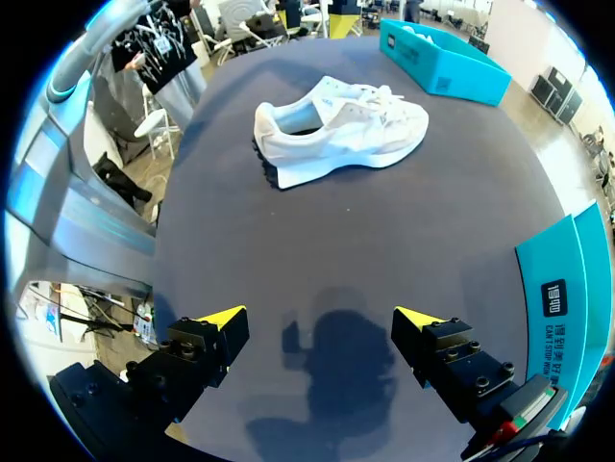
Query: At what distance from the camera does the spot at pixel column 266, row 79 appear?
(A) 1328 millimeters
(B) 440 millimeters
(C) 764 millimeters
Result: B
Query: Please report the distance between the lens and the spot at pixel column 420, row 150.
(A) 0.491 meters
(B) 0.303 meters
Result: B
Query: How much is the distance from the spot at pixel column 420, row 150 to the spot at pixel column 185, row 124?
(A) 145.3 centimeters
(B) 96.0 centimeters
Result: A
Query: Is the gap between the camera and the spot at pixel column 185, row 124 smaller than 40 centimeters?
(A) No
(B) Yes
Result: A
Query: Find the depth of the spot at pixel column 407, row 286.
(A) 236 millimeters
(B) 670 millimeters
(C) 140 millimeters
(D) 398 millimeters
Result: A
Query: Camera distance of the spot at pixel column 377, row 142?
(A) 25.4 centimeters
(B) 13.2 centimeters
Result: A
